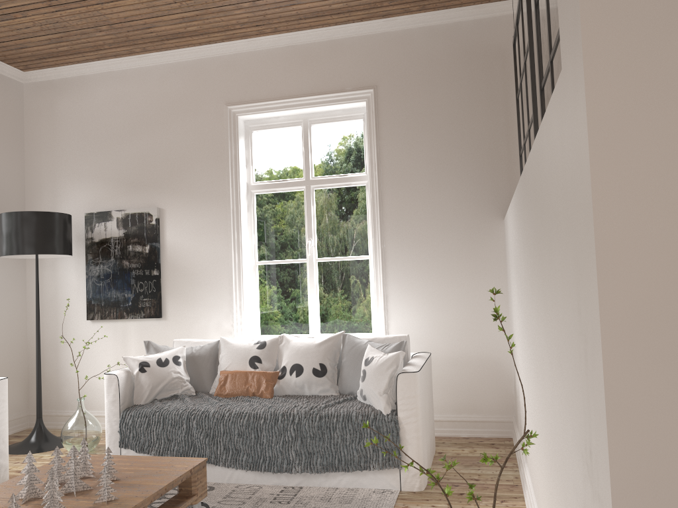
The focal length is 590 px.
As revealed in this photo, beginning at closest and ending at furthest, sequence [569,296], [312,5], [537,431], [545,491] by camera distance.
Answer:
1. [569,296]
2. [545,491]
3. [537,431]
4. [312,5]

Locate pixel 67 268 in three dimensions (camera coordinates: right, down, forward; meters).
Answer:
(-2.32, 0.13, 5.03)

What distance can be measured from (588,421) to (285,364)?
2.82m

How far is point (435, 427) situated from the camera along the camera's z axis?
4240mm

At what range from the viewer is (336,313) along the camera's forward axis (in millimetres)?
4671

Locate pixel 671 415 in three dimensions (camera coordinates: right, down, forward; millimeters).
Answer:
(507, 247, 896)

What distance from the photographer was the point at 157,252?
4796 mm

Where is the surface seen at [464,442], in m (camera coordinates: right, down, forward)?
(0.86, 1.30, 4.03)

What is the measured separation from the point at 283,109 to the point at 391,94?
0.87 meters

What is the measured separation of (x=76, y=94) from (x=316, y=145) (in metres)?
2.17

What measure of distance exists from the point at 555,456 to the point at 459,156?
292 centimetres

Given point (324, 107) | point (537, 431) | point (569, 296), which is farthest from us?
point (324, 107)

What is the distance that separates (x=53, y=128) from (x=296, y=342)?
305cm

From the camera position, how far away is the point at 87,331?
496cm

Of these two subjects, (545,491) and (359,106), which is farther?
(359,106)

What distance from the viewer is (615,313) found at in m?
0.92

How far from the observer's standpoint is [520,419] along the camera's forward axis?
11.2ft

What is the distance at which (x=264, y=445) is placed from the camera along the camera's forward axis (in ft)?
10.9

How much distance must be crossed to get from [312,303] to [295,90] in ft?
5.53

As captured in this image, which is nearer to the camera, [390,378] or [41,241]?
[390,378]

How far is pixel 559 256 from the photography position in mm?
1361

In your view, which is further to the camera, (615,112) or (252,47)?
(252,47)

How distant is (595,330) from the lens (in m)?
0.97
